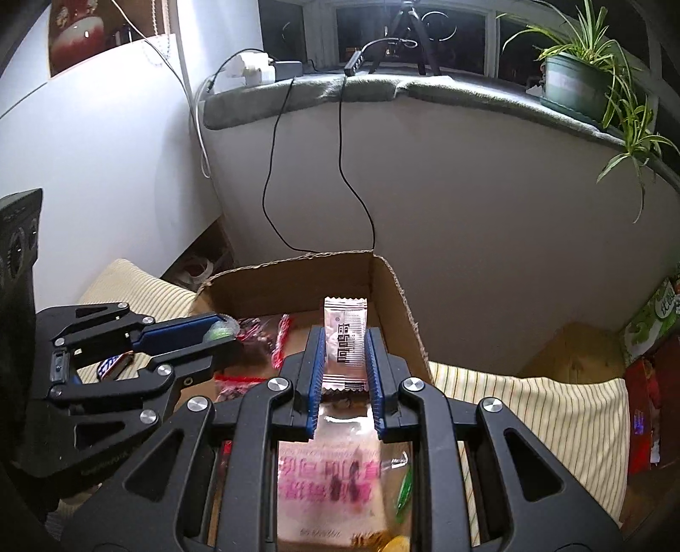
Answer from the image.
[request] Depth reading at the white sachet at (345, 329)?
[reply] Around 12.9 centimetres.
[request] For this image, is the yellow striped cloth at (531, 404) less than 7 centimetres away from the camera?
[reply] No.
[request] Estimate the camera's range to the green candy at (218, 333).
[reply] About 13.0 centimetres.
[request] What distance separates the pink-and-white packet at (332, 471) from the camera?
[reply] The depth is 12.3 centimetres.
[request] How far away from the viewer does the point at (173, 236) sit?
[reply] It's about 52.6 centimetres away.
